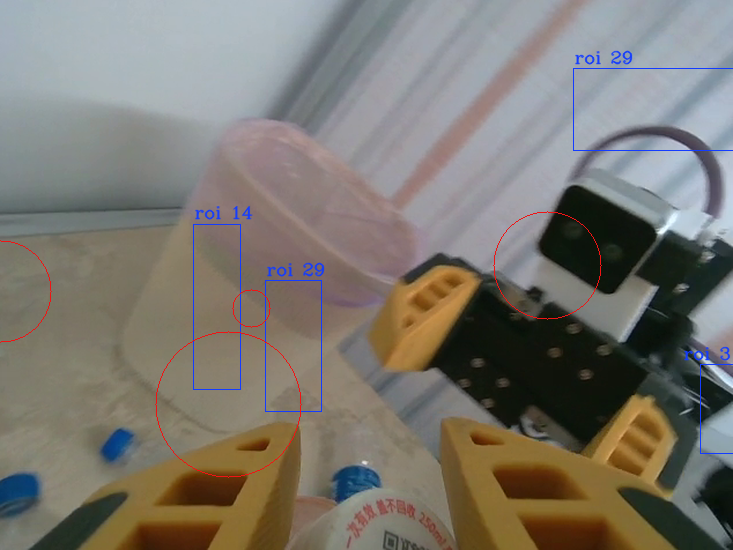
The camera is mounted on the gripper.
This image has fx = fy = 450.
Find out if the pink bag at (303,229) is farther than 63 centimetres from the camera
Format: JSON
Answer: {"value": false}
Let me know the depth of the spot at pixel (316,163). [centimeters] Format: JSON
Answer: {"value_cm": 61.2}
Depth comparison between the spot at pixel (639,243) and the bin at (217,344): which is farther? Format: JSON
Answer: {"value": "bin at (217,344)"}
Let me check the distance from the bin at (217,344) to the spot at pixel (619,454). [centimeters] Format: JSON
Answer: {"value_cm": 39.9}
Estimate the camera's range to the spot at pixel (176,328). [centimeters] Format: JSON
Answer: {"value_cm": 48.4}
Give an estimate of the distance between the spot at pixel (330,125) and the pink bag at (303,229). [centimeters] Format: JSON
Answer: {"value_cm": 53.2}
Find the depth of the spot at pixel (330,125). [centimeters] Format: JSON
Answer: {"value_cm": 86.4}
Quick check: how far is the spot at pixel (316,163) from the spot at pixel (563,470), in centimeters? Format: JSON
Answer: {"value_cm": 58.3}
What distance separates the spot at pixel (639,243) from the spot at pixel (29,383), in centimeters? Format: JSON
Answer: {"value_cm": 53.6}
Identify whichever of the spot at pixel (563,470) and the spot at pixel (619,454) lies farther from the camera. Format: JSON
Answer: {"value": "spot at pixel (619,454)"}
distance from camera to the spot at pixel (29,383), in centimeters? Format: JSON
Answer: {"value_cm": 44.6}
